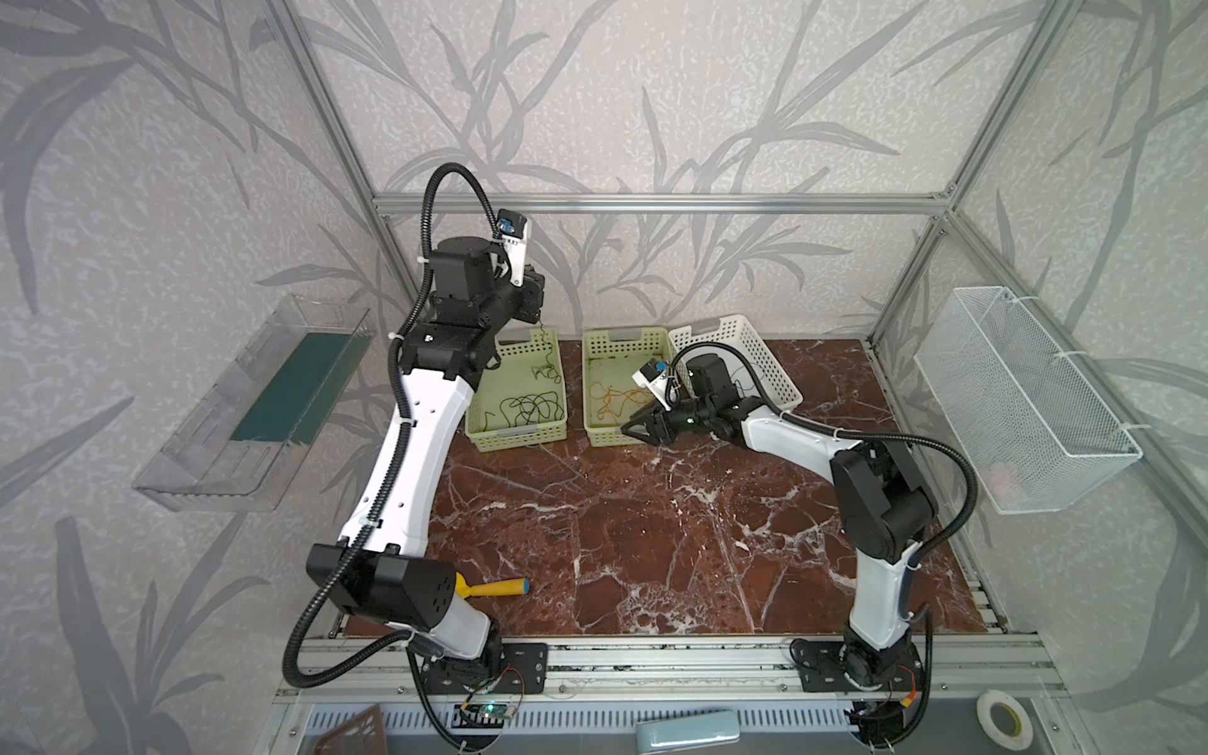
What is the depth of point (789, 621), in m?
0.81
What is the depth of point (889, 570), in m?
0.55
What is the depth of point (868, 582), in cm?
59.7
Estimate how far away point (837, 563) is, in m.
0.87
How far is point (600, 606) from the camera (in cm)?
81.7
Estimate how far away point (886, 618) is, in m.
0.60
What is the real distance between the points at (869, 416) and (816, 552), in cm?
37.7
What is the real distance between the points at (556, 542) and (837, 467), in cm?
56.7
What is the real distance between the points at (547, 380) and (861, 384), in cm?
76.2
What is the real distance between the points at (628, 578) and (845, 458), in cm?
49.3
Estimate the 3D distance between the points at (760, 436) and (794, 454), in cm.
6.2
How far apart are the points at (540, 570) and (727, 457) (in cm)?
44.5
